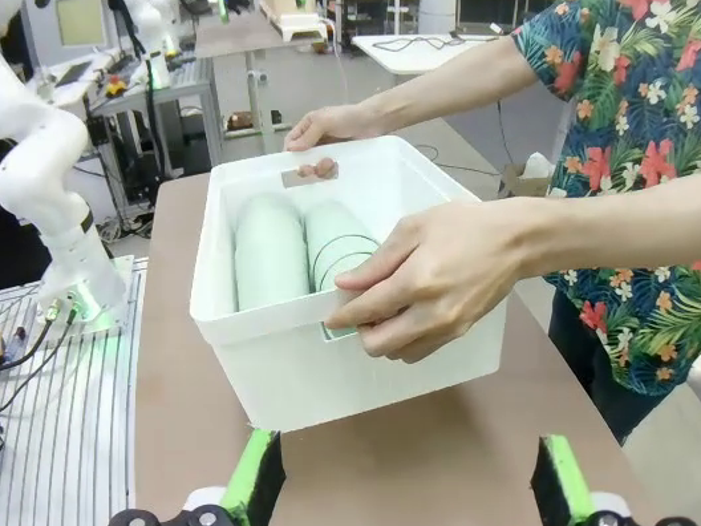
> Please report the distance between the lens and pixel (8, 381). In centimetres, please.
From the lens, pixel (8, 381) is about 78.7 cm away.
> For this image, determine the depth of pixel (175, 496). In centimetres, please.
From the lens, pixel (175, 496) is about 49.9 cm away.
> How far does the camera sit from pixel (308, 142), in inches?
Measured from the camera, pixel (308, 142) is 24.7 in away.
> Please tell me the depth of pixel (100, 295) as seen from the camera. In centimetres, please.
The distance between the lens and pixel (100, 295) is 90.4 cm.
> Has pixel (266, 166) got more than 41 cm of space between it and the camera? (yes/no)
yes
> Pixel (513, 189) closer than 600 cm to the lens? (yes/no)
yes
